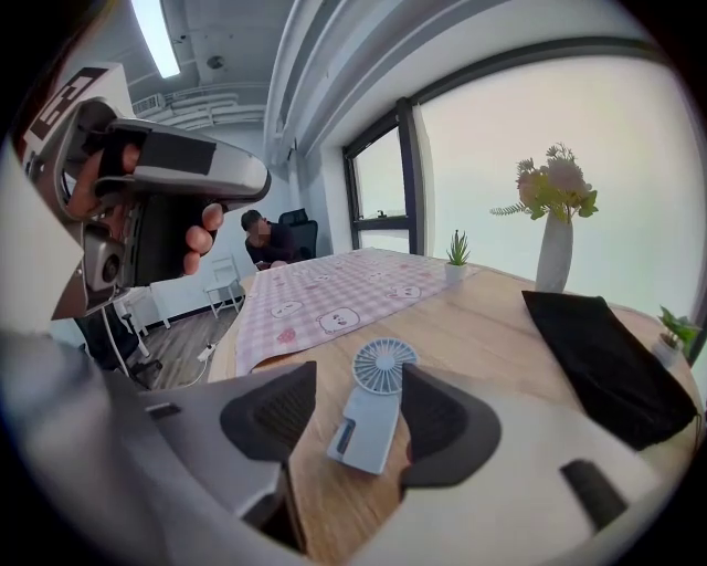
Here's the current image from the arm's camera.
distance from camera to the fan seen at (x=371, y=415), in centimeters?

I'd say 11.8 centimeters.

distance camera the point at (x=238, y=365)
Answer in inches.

Looks like 8.7 inches.

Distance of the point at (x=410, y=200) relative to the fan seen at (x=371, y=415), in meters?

I get 1.210 meters.

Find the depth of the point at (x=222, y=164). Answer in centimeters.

I'd estimate 6.3 centimeters.

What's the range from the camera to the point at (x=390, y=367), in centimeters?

Roughly 15.7 centimeters from the viewpoint.

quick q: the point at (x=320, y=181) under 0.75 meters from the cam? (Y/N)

N

